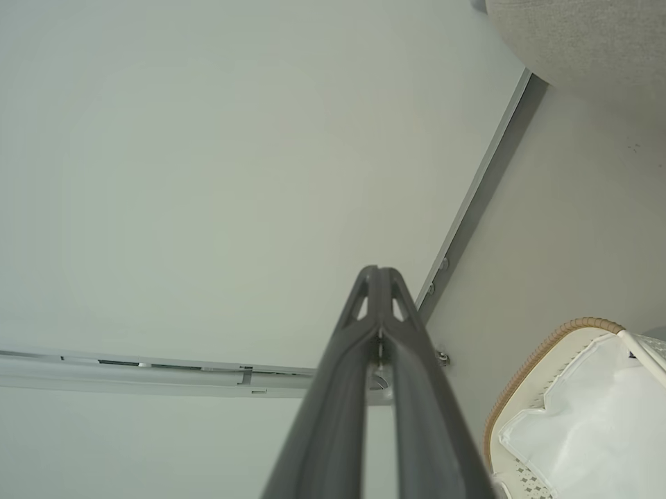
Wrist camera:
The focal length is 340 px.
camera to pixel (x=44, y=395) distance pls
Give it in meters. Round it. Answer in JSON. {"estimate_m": 0.75}
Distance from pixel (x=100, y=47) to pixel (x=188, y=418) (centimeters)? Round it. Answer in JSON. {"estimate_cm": 73}
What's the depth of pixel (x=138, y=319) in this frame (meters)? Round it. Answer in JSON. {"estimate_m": 0.87}
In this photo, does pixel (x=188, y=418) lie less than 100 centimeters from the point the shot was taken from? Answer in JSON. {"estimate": true}
